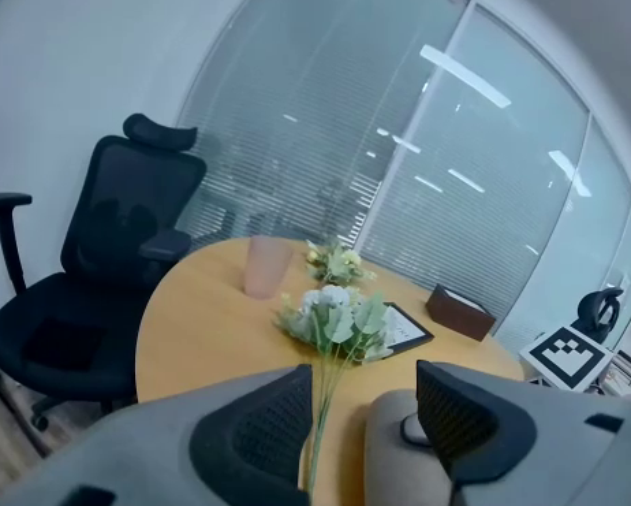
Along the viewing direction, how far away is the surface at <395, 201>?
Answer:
It's roughly 0.861 meters from the lens.
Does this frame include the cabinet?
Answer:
no
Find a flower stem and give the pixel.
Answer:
<320, 413>
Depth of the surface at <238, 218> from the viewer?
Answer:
Somewhere near 0.993 meters.
